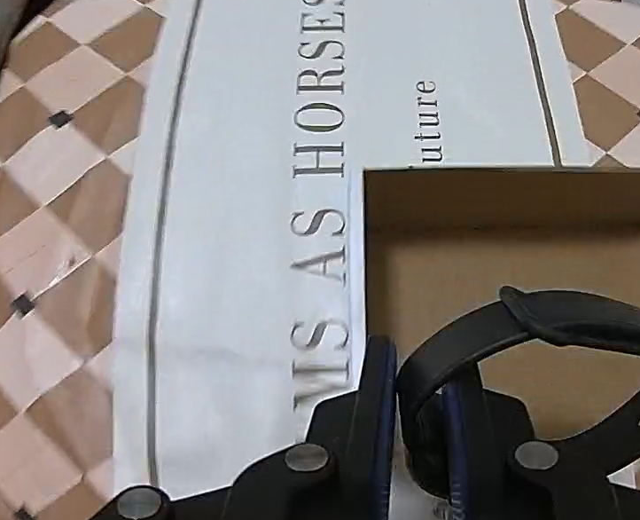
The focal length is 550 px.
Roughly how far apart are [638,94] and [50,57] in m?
0.409

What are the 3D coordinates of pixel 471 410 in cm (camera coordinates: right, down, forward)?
(2.6, 2.7, 9.2)

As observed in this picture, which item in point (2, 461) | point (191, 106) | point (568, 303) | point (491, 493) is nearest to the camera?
point (491, 493)

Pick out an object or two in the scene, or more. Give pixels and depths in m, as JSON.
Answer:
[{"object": "black watch strap", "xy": [553, 379], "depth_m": 0.255}]

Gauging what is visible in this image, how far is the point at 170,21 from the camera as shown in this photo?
0.337 metres

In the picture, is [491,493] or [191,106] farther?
[191,106]

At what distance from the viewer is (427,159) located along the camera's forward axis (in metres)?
0.297

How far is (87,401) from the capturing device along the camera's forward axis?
0.873ft

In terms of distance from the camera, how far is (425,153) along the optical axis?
0.298 m

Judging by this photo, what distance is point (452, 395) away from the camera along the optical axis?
10.0cm

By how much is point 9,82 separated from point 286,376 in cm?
28.1

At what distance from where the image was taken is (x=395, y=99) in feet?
1.015

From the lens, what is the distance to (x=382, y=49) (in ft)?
1.054

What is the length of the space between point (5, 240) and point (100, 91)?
0.111 metres

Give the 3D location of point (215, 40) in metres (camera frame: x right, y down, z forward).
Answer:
(-0.072, -0.139, 0.330)

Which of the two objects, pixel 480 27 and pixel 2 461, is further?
pixel 480 27

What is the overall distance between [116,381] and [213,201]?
0.362 feet

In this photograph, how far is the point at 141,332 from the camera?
0.276 meters
